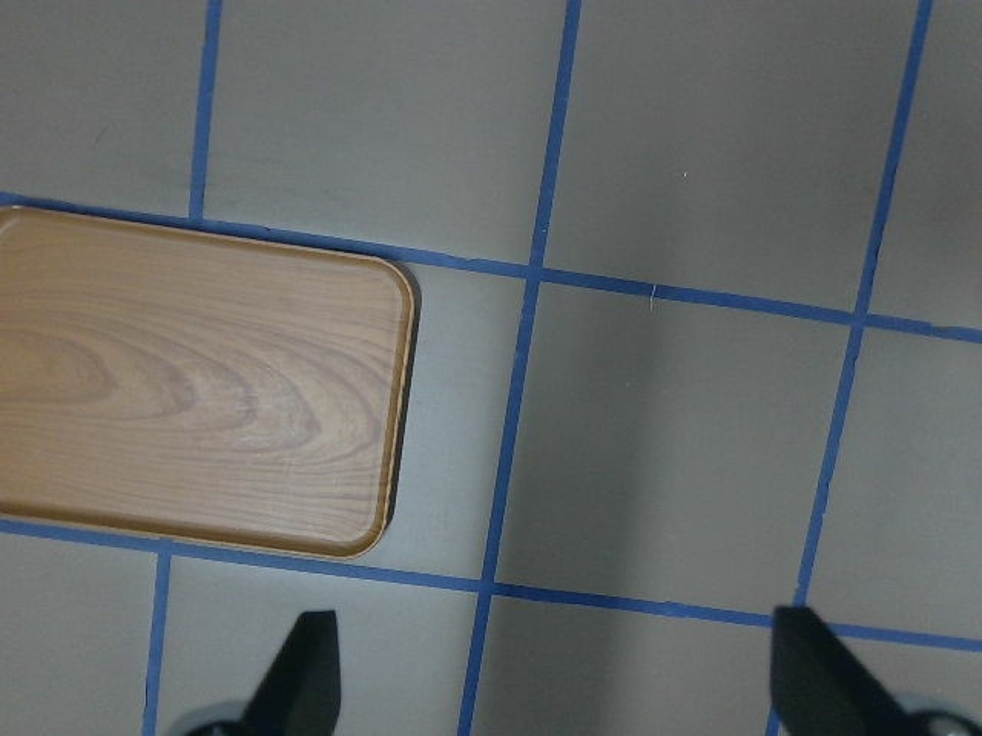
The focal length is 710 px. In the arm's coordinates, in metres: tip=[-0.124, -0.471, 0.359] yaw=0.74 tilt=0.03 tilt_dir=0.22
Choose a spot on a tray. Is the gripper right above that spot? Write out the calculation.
Tray: pixel (203, 387)
Where the gripper would land: (501, 390)
Error right in the picture: about -0.214 m
Error up in the picture: about 0.006 m
Picture right, in the arm's axes = (cos(yaw), sin(yaw)) = (cos(0.74), sin(0.74)) = (0.738, 0.674)
Picture up, in the arm's axes = (-sin(yaw), cos(yaw)) = (-0.674, 0.738)
Move = error right * picture right + error up * picture up = -0.214 * (0.738, 0.674) + 0.006 * (-0.674, 0.738) = (-0.162, -0.140) m
New position = tip + move = (-0.124, -0.471) + (-0.162, -0.140) = (-0.286, -0.611) m
Length of the move = sqrt((-0.162)^2 + (-0.140)^2) = 0.214 m
Lined up (within 0.02 m)? 0.214 >= 0.02, so no
